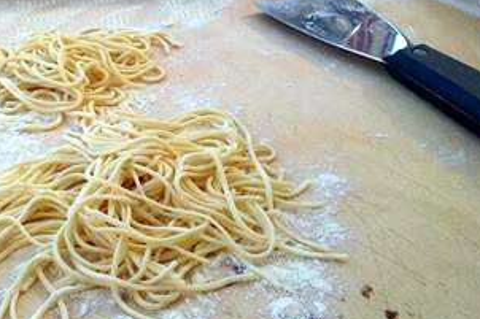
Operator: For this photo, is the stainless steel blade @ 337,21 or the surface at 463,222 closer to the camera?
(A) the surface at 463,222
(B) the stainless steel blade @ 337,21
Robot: (A) the surface at 463,222
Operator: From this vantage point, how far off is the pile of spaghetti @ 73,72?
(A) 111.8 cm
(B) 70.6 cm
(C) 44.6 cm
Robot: (B) 70.6 cm
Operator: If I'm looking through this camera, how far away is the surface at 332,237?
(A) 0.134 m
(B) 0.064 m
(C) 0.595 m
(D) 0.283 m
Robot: (C) 0.595 m
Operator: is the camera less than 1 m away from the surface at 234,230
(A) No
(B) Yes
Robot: (B) Yes
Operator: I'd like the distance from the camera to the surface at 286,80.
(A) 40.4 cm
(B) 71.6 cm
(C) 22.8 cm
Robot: (B) 71.6 cm
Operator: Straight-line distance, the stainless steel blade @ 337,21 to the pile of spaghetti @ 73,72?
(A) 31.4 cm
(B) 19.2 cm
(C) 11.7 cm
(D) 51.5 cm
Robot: (B) 19.2 cm
